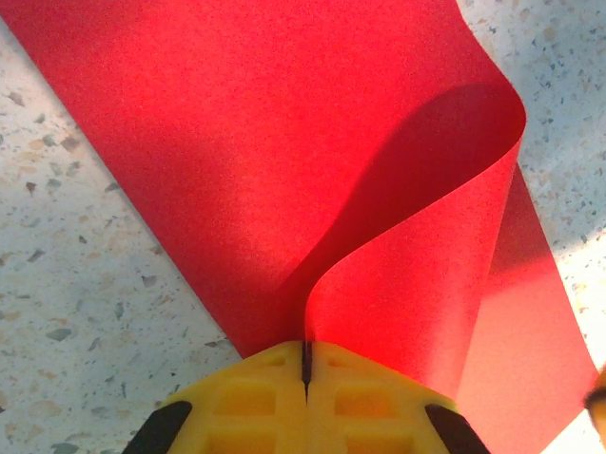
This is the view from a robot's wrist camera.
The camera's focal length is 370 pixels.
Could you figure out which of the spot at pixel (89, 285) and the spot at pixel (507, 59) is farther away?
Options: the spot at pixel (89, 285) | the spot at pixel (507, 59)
the spot at pixel (507, 59)
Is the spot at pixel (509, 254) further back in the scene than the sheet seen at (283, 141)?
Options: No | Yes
Yes
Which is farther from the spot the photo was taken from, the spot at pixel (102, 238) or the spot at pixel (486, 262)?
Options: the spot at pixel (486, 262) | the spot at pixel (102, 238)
the spot at pixel (486, 262)
